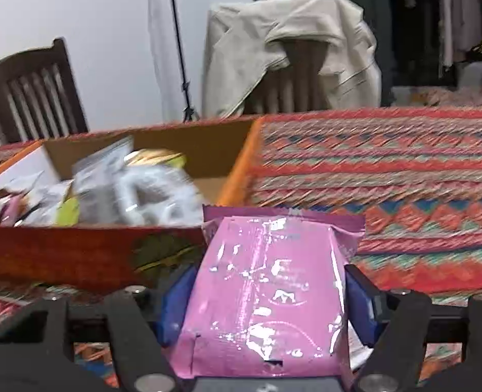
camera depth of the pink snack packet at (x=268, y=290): 12 cm.
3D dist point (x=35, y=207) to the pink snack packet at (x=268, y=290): 36 cm.
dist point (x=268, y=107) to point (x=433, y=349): 110 cm.
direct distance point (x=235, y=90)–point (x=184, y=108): 83 cm.
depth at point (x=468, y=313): 8 cm.
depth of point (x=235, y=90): 116 cm.
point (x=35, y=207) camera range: 38 cm.
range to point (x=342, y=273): 12 cm.
